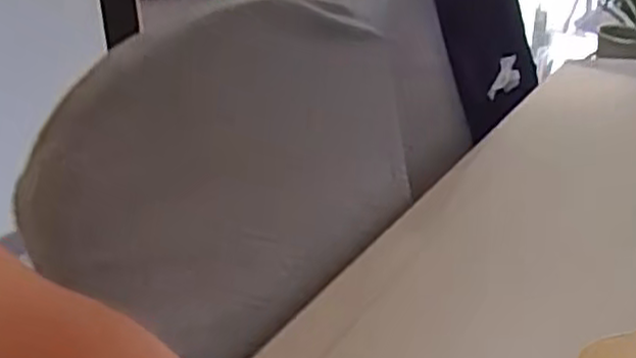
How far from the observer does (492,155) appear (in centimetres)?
89.2

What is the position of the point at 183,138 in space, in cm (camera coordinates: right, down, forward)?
(-8.6, -2.6, 53.0)

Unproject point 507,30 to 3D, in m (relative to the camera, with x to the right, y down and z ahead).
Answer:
(0.251, -0.196, 0.987)

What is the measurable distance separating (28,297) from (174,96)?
26.1 cm

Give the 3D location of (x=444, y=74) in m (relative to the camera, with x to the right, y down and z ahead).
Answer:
(0.157, -0.127, 0.924)

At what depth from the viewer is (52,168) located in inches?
17.25

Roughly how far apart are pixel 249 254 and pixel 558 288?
0.328 metres

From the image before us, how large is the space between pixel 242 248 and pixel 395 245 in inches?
5.75

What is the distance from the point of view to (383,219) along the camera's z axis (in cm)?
67.4

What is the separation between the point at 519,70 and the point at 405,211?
46.2cm

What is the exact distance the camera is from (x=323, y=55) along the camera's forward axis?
58.4 centimetres

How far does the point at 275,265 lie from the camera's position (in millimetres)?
573

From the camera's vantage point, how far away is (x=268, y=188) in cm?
54.6

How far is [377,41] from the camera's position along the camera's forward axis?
26.18 inches

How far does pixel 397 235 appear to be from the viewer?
0.646 metres

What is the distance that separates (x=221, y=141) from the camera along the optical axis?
0.539 meters
